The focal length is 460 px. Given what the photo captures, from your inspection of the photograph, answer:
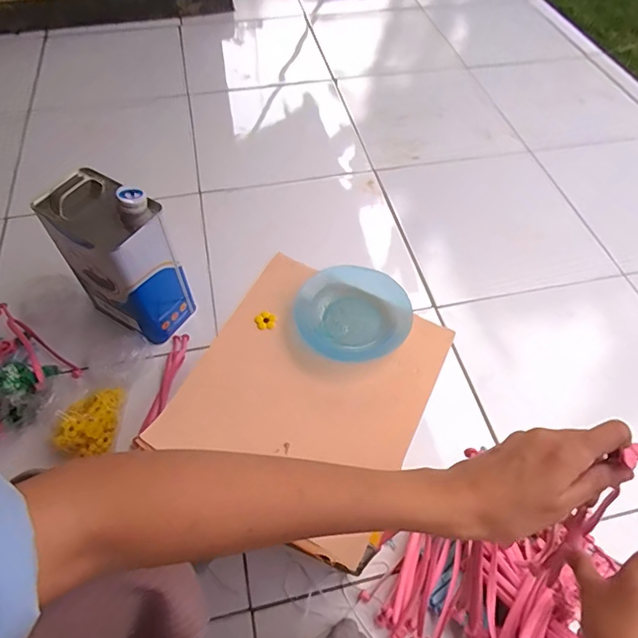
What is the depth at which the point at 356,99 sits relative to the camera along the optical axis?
2499mm

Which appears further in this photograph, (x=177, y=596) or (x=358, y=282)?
(x=358, y=282)

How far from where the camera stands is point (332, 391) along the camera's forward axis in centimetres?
49.5

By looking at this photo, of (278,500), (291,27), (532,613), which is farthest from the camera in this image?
(291,27)

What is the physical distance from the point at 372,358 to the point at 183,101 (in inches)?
43.29

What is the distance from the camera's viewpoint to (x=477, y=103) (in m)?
1.12

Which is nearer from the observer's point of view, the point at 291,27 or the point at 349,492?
the point at 349,492

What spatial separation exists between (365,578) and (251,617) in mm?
151

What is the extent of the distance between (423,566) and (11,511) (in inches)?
21.25

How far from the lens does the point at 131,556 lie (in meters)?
0.23

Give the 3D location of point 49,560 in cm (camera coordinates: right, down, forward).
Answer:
(-11.8, 10.6, 20.3)

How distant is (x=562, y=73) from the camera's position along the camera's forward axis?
1217 mm

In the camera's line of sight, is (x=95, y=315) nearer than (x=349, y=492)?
No

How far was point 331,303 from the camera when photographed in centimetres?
53.9

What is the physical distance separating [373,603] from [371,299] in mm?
385

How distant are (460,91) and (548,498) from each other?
111.0cm

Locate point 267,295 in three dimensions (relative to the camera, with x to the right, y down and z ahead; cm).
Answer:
(-6.0, -2.8, 54.9)

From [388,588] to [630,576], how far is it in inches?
14.31

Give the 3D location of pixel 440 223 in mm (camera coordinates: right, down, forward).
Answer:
(278, -218, 1057)

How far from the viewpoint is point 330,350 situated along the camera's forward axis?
0.52 m

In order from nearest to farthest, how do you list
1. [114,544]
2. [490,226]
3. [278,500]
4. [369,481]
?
[114,544] < [278,500] < [369,481] < [490,226]

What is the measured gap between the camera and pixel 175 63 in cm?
123.7

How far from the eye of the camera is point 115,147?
1.28 meters
